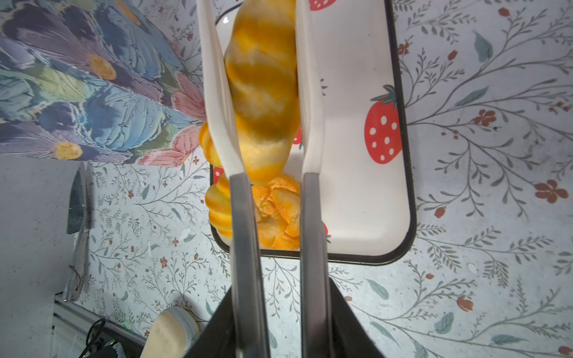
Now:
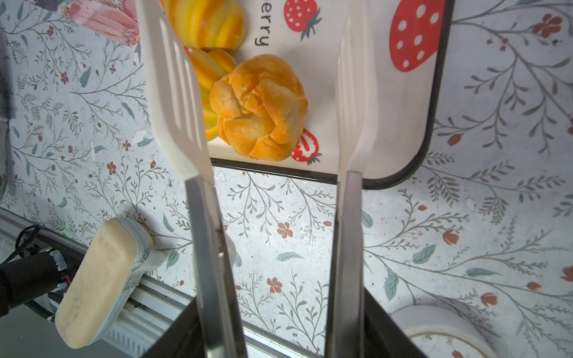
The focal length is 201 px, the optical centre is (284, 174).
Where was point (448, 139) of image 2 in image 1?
[434, 212]
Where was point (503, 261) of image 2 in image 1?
[525, 325]
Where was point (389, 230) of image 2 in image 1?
[405, 301]
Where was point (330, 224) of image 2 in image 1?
[351, 298]
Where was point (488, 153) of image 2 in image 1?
[473, 221]
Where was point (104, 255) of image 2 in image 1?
[160, 346]
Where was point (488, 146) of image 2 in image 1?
[470, 214]
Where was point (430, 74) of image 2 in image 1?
[401, 163]
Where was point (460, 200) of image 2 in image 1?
[462, 266]
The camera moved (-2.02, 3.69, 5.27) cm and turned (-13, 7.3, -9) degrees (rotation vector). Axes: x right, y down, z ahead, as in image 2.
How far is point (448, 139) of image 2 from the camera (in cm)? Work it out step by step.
Match in image 1: (434, 212)
Lens distortion: small
With the camera's turn undone = (434, 212) rotated by (13, -7.3, 9) degrees = (391, 184)
Disparity in x = 391 - 448 = -57 px
Pixels from centre = 391 - 284 = 107 px
Depth = (focal length * move right - pixels from centre * move ahead) / disparity = (201 * (-2.02) - 107 * 5.27) / (-57) = (-406.02 - 563.89) / (-57) = -969.91 / (-57) = 17.0 cm
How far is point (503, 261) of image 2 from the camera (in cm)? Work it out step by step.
Match in image 1: (525, 325)
Lens distortion: small, but non-square pixels can throw off triangulation
Depth by eye: about 16.6 cm
